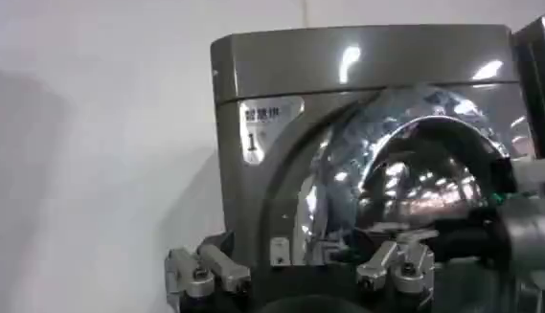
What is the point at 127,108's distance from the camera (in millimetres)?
1398

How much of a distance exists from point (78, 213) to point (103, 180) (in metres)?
0.16

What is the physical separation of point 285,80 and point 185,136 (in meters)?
0.88

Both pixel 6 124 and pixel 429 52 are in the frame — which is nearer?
pixel 429 52

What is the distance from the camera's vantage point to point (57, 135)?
4.405 ft

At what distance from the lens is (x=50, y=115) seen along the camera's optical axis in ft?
4.45

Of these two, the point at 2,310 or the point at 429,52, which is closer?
the point at 429,52

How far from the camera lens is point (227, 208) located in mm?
607

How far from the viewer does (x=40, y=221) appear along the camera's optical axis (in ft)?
4.16

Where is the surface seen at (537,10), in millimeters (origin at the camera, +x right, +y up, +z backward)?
(1521, 840, -1777)

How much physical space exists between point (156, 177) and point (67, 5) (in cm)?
89.5

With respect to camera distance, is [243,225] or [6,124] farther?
[6,124]

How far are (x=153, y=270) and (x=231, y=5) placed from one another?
125.9 cm

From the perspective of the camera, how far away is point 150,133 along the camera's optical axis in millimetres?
1386

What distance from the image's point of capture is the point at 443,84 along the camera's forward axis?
0.65 metres

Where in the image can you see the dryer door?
(425, 177)

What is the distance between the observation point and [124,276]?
1257mm

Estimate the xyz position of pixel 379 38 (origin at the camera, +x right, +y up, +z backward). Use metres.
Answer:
(0.224, 0.246, -0.658)
